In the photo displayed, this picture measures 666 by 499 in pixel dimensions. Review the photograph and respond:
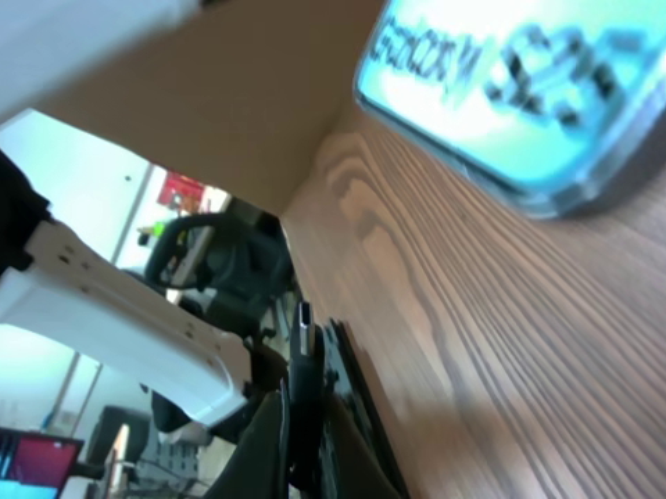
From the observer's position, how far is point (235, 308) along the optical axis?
2.229 meters

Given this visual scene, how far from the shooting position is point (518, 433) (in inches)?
12.72

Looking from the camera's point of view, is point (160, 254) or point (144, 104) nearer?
point (144, 104)

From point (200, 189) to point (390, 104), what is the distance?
7.076ft

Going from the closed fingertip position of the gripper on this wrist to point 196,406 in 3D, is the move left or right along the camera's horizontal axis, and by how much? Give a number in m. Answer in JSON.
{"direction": "left", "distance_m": 0.102}

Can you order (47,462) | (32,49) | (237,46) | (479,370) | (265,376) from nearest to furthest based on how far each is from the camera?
(32,49)
(479,370)
(265,376)
(237,46)
(47,462)

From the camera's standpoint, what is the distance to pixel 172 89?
2.323 feet

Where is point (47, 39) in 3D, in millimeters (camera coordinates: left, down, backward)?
(131, -97, -197)

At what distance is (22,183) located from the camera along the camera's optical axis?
280mm

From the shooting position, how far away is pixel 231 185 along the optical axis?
2.712ft

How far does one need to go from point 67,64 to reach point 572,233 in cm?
34.0

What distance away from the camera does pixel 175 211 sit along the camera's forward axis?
6.906 feet

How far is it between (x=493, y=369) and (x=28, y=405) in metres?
2.937

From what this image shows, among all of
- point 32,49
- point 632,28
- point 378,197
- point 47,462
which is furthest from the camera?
point 47,462

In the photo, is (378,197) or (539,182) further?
(378,197)

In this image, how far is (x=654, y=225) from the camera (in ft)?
0.964

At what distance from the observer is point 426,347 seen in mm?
430

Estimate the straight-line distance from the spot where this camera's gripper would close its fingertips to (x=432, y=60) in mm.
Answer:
71

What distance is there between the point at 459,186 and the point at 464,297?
12.0 centimetres

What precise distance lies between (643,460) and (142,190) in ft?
7.196

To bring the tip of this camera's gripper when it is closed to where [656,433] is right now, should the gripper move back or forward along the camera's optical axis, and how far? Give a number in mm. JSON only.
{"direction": "forward", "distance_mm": 161}

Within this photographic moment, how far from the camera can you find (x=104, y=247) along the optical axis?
7.192ft

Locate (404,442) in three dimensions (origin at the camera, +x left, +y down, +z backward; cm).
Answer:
(-6.4, 17.6, -41.3)

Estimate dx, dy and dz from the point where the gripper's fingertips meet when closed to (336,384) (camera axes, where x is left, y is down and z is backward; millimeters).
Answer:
(-9, 113, -398)

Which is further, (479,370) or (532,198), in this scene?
(479,370)

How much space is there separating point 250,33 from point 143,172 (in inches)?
63.18

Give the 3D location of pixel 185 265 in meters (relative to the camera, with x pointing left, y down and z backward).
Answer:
(0.650, 0.070, -1.940)
